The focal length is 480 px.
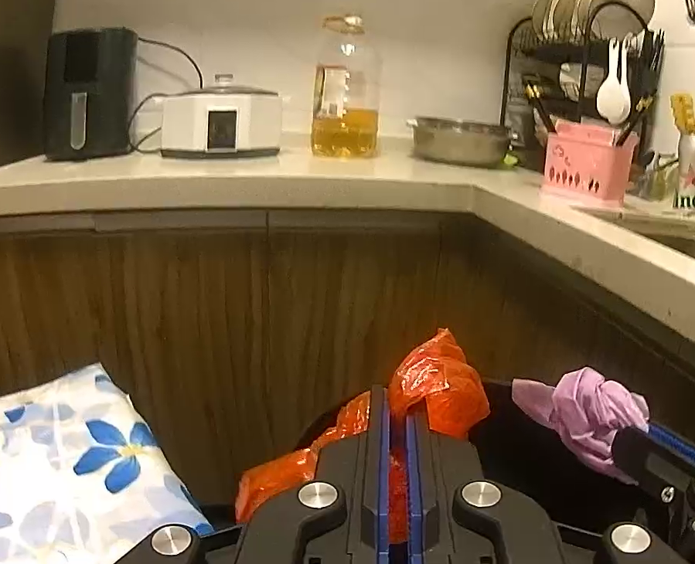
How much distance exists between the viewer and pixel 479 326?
825 millimetres

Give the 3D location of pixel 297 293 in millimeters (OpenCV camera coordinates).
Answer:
(-86, 19, 817)

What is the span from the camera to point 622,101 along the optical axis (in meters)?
0.86

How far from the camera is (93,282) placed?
0.74m

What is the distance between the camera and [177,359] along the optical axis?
0.81 meters

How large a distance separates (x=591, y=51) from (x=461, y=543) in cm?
117.7

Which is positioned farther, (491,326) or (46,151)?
(46,151)

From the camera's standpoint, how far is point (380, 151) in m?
1.24

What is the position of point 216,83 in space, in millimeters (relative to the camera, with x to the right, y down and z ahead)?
(-300, -441, 977)

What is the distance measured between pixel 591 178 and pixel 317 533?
0.81 metres

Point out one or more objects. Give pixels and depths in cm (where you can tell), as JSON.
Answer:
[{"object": "blue-flowered cloth", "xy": [15, 476], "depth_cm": 30.1}, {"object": "crumpled red plastic bag", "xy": [440, 384]}, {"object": "purple glove", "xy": [595, 410], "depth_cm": 17.5}]

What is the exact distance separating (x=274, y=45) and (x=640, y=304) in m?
1.12

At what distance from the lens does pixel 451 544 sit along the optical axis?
0.07m

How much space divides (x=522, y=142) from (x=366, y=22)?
55.9cm

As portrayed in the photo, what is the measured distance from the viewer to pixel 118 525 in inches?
11.08

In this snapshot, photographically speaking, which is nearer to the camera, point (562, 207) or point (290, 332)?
point (562, 207)

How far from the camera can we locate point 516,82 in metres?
1.28

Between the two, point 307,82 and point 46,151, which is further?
point 307,82
